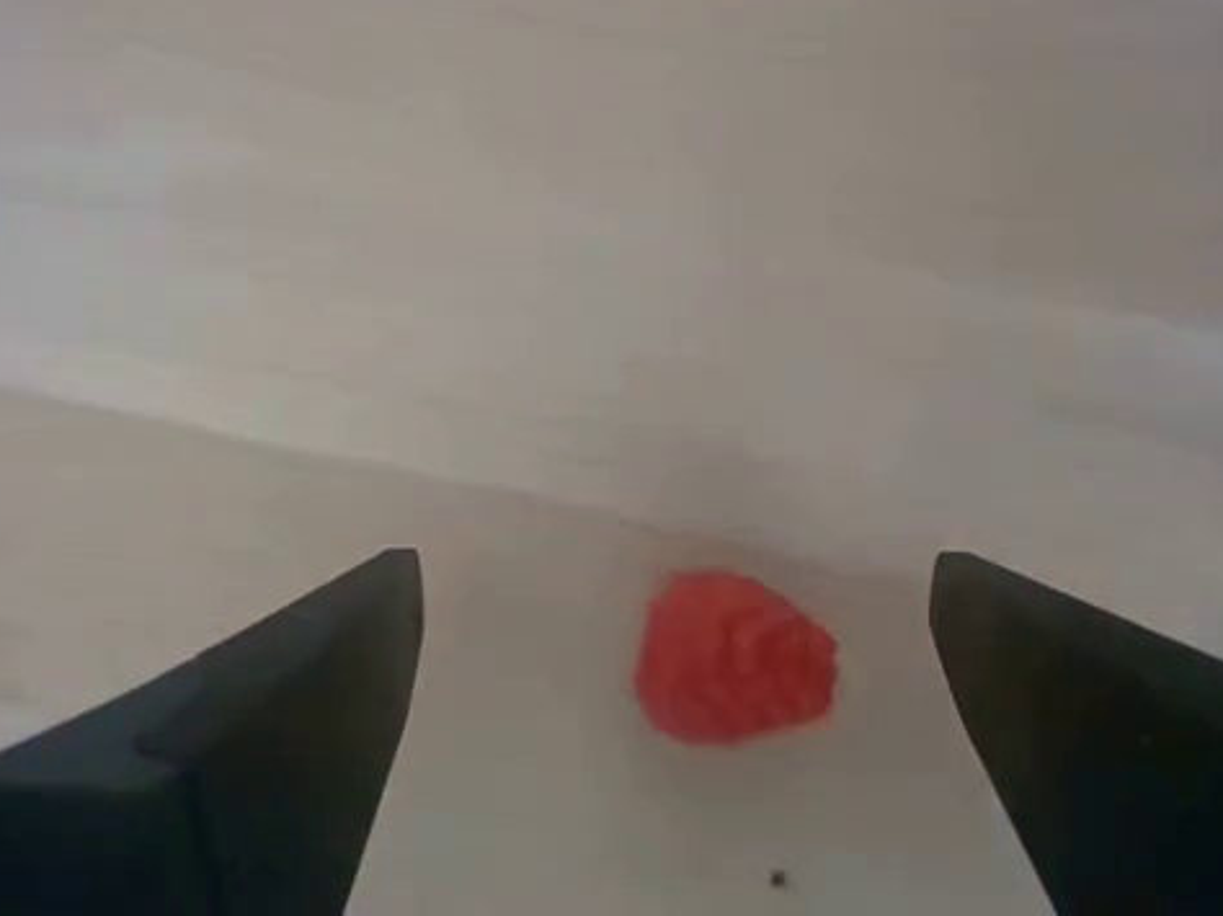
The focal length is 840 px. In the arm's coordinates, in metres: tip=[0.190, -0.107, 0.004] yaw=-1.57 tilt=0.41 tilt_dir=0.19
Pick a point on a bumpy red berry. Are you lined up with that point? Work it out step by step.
Bumpy red berry: at (736, 656)
Where the gripper would land: (695, 574)
Offset right in the picture ~ 0.006 m
Offset up in the picture ~ -0.011 m
Picture right, in the arm's axes = (cos(yaw), sin(yaw)) = (cos(-1.57), sin(-1.57)) = (0.001, -1.000)
Picture up, in the arm's axes = (-sin(yaw), cos(yaw)) = (1.000, 0.001)
Move = offset right * picture right + offset up * picture up = 0.006 * (0.001, -1.000) + (-0.011) * (1.000, 0.001) = (-0.011, -0.006) m
New position = tip + move = (0.190, -0.107) + (-0.011, -0.006) = (0.179, -0.113) m
Length of the move = sqrt((-0.011)**2 + (-0.006)**2) = 0.013 m
Lined up (within 0.02 m)? 0.013 < 0.02, so yes
